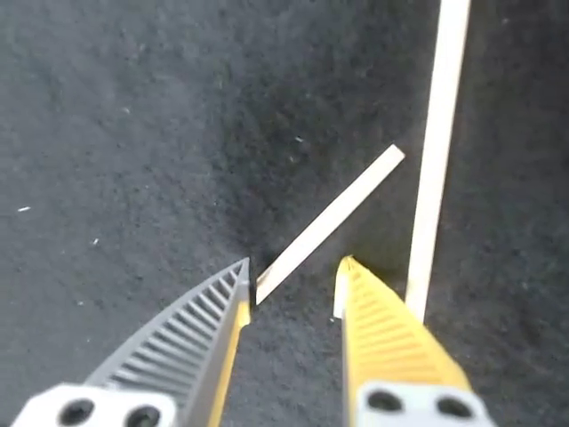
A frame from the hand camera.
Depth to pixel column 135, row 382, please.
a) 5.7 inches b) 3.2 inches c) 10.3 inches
b
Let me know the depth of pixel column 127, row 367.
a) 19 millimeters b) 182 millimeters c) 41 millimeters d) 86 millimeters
d
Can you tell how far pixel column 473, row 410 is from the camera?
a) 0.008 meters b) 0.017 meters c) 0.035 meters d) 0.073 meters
d
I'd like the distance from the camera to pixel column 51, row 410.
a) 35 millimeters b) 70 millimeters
b
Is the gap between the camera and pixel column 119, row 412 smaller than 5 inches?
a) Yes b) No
a
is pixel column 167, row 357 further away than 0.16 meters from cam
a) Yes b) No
b
